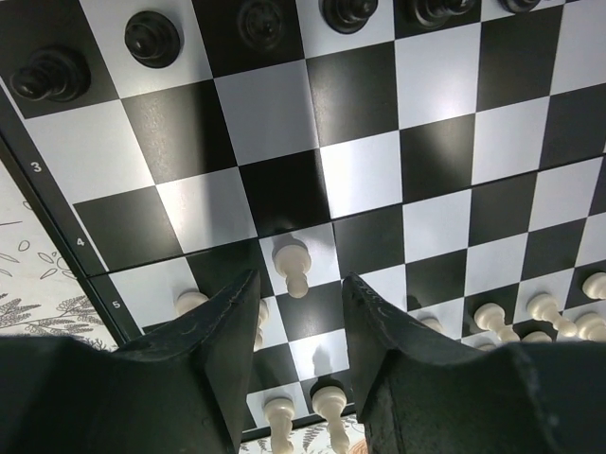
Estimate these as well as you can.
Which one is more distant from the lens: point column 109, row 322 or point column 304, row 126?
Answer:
Point column 109, row 322, I'd say.
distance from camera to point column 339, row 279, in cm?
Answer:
About 17.4 cm from the camera.
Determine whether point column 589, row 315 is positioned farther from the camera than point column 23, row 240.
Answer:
yes
